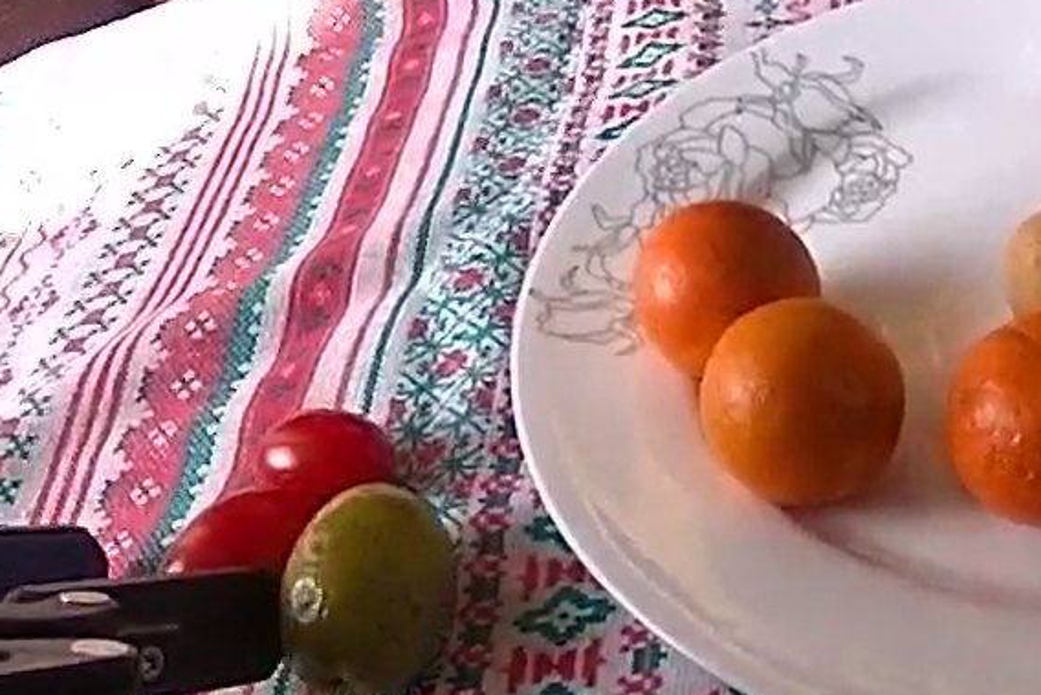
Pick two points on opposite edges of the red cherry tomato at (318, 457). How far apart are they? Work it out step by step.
Physical span ≈ 2.5 cm
Edge pixels: (257, 480), (386, 433)
Span in the image = √((386 - 257)² + (480 - 433)²) = 137 px
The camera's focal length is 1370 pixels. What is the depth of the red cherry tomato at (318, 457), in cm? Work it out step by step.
Distance = focal length · physical span / span in the image = 1370 · 2.5 / 137 = 25.0 cm
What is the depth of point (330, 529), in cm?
21.5
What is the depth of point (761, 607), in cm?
19.0
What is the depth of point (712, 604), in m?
0.192
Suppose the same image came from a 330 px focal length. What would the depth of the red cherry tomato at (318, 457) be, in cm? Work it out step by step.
Distance = focal length · physical span / span in the image = 330 · 2.5 / 137 = 6.0 cm
